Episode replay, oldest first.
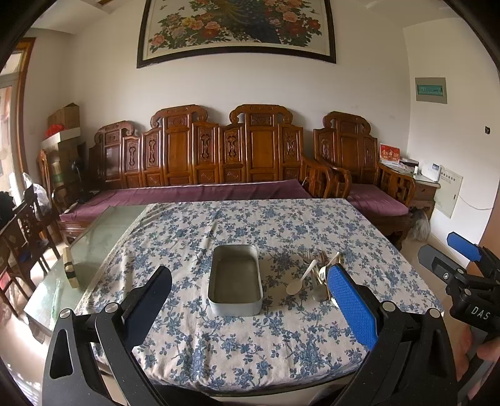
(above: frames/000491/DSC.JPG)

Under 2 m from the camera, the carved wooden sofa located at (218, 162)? yep
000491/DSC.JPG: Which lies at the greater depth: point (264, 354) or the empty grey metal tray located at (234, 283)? the empty grey metal tray located at (234, 283)
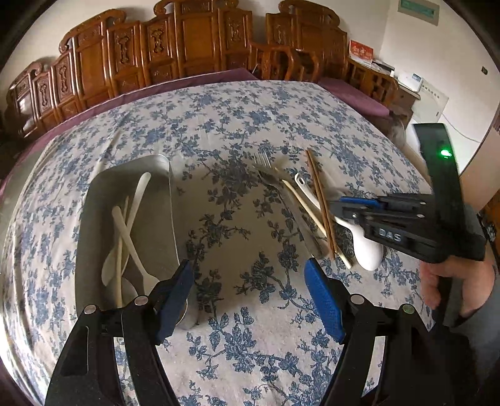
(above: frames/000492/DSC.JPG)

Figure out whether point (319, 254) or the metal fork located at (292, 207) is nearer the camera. point (319, 254)
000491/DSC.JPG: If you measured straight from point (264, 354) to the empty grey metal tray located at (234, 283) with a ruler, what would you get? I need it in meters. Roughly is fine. 0.2 m
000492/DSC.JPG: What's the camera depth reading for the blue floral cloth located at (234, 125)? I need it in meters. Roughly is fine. 0.4 m
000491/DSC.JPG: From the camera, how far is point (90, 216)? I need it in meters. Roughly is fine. 1.0 m
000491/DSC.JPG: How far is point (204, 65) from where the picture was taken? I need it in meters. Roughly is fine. 1.2 m
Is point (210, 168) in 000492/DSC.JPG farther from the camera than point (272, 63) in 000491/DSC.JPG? nope
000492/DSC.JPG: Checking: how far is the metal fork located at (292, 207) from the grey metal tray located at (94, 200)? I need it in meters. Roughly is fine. 0.3 m
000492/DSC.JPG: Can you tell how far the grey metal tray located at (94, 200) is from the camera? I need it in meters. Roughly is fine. 0.2 m
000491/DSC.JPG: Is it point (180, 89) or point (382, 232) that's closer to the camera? point (382, 232)
